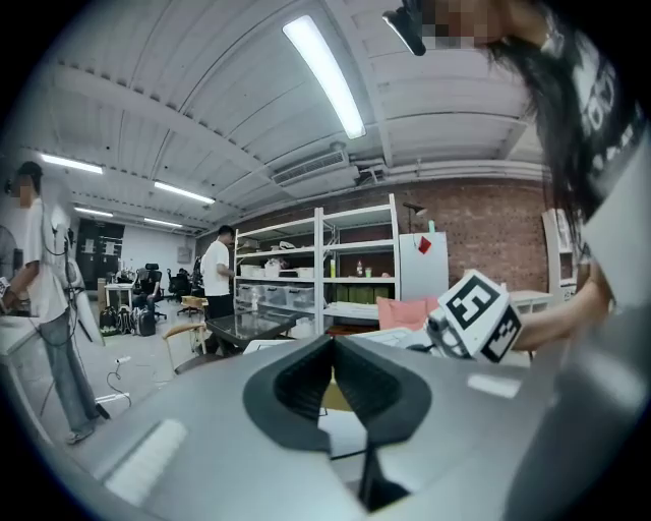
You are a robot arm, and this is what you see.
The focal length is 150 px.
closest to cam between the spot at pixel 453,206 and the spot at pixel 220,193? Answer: The spot at pixel 453,206 is closer to the camera.
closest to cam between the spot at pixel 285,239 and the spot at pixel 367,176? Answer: The spot at pixel 367,176 is closer to the camera.
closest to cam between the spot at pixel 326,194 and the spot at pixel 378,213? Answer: The spot at pixel 378,213 is closer to the camera.
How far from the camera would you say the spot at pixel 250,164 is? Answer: About 2.07 metres from the camera.
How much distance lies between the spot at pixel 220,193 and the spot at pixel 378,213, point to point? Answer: Approximately 3.24 metres.
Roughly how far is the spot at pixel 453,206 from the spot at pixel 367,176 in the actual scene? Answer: Estimated: 1.49 metres.
